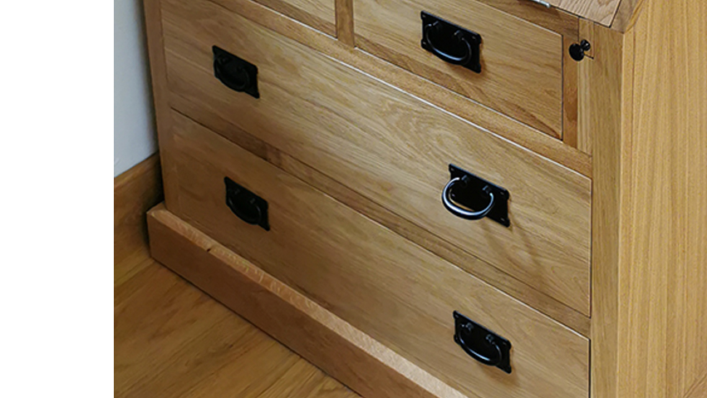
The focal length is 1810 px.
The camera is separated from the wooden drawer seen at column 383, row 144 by 261.5cm.
